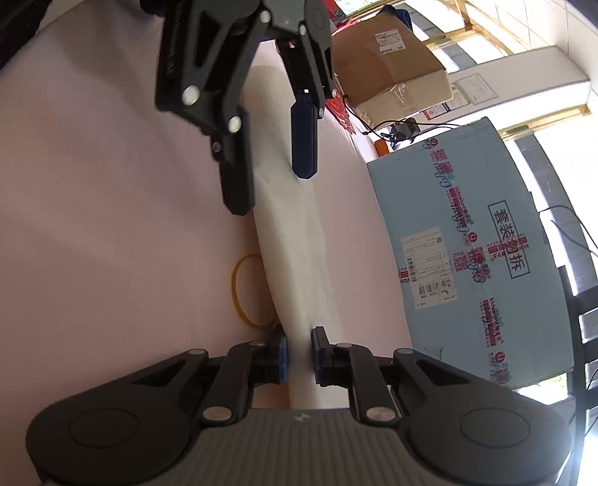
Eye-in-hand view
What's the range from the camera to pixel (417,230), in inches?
Around 18 inches.

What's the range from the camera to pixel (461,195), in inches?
Around 16 inches.

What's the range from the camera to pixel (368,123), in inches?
Around 27 inches.

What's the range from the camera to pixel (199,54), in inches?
Around 3 inches.

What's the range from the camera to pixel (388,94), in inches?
Around 23 inches.

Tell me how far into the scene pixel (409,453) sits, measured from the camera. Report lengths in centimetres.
It's about 4 centimetres away.

